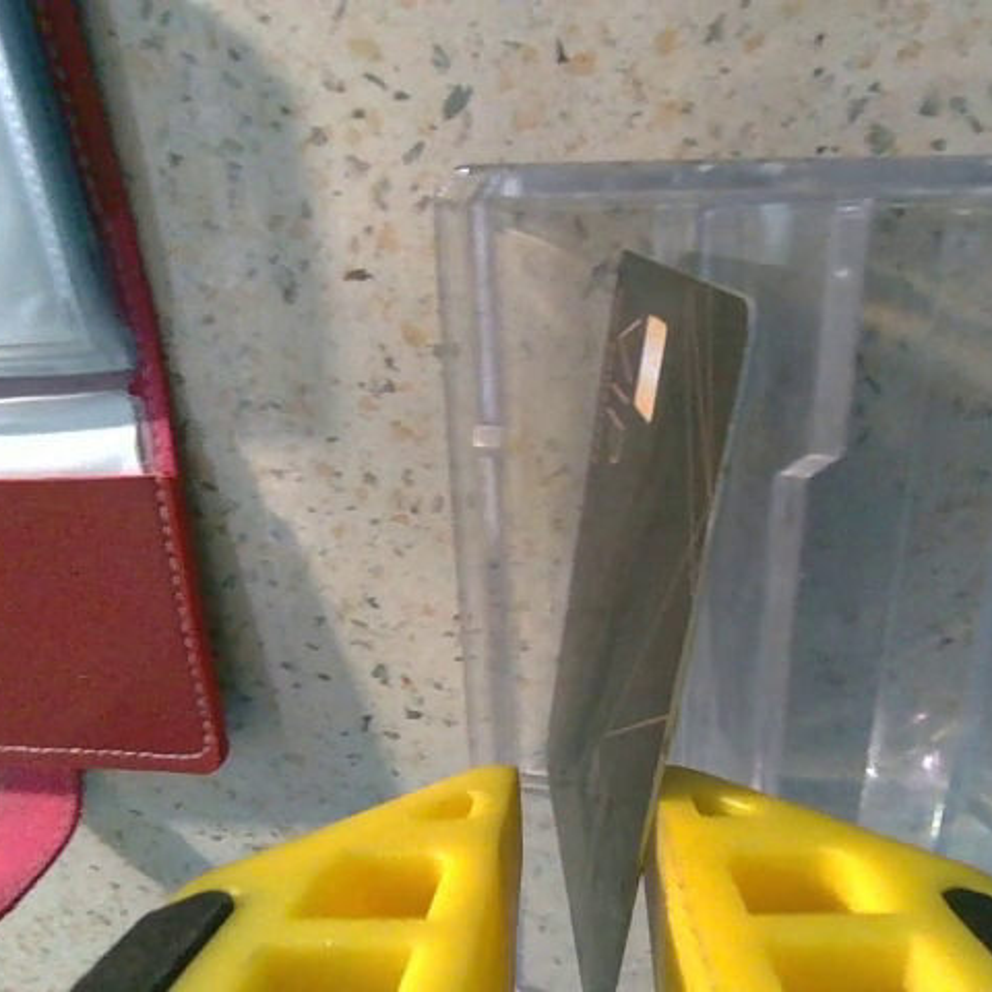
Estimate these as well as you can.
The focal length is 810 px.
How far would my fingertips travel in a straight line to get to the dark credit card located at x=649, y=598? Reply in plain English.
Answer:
Straight-line range from the fingertips to the dark credit card located at x=649, y=598: 27 mm.
